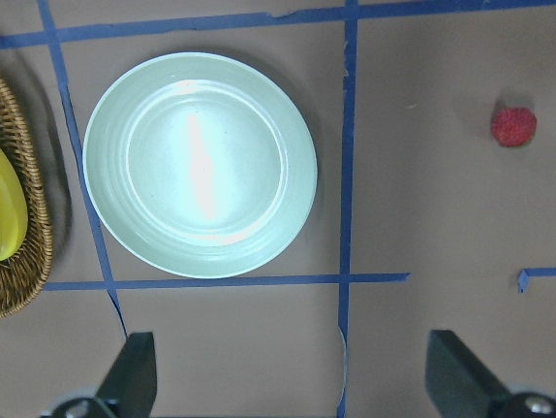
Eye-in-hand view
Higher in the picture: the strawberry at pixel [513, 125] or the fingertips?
the strawberry at pixel [513, 125]
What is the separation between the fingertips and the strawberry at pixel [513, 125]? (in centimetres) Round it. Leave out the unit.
29
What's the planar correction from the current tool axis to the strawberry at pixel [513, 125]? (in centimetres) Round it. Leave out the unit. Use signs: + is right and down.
[18, -8]
